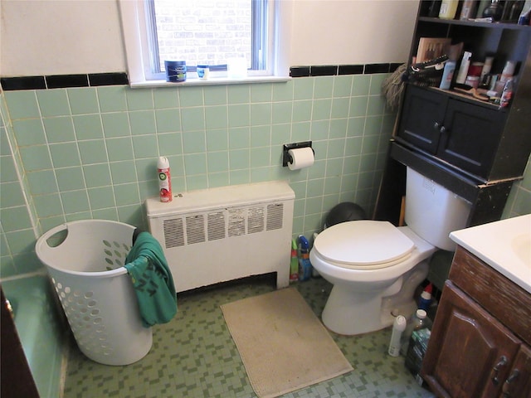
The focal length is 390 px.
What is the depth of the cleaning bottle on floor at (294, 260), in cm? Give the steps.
Opposite edges: (295, 239), (293, 282)
Real span ≈ 24.3 cm
Span in pixels = √((295 - 293)² + (282 - 239)²) = 43 px
Distance = focal length · real span / span in pixels = 390 · 24.3 / 43 = 220.4 cm
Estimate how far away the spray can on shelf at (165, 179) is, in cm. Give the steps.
Opposite edges: (162, 156), (166, 202)
Real span ≈ 21.1 cm
Span in pixels = √((166 - 162)² + (202 - 156)²) = 46 px
Distance = focal length · real span / span in pixels = 390 · 21.1 / 46 = 178.9 cm
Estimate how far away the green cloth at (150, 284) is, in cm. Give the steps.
Opposite edges: (137, 233), (167, 323)
Real span ≈ 38.1 cm
Span in pixels = √((167 - 137)² + (323 - 233)²) = 95 px
Distance = focal length · real span / span in pixels = 390 · 38.1 / 95 = 156.4 cm
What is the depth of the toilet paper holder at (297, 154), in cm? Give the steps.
Opposite edges: (282, 155), (314, 155)
Real span ≈ 16.5 cm
Span in pixels = 314 - 282 = 32 px
Distance = focal length · real span / span in pixels = 390 · 16.5 / 32 = 201.1 cm
